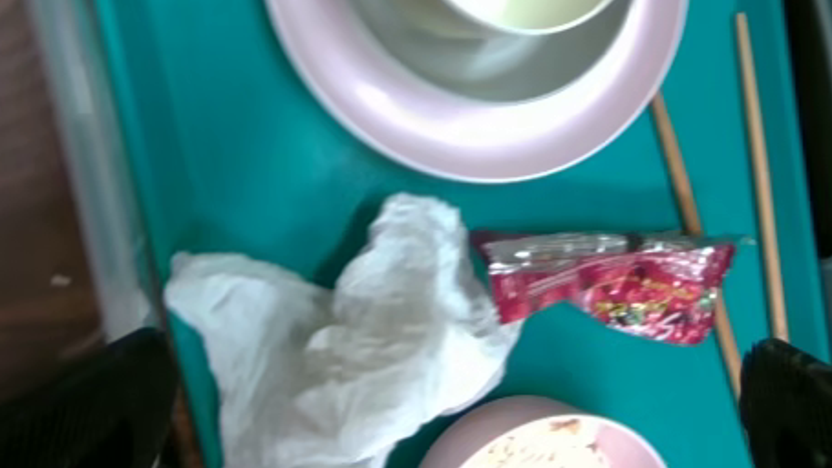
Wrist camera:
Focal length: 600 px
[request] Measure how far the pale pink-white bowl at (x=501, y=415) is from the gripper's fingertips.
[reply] 18.3 cm.
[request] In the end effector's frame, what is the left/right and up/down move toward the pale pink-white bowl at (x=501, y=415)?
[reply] 1.8 cm to the right; 14.5 cm down.
